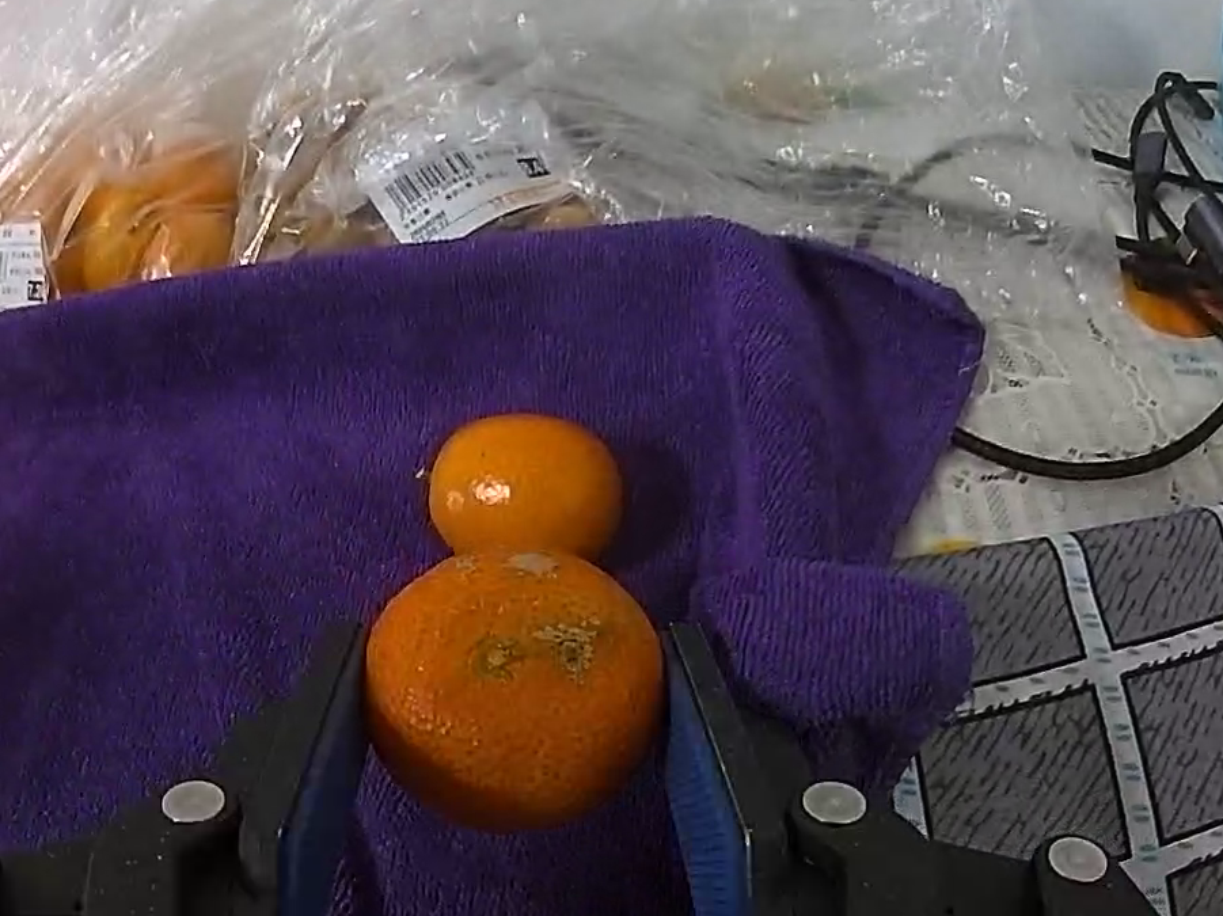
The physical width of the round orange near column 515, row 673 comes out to 1.5 inches.
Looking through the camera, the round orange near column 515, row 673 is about 3.8 inches away.
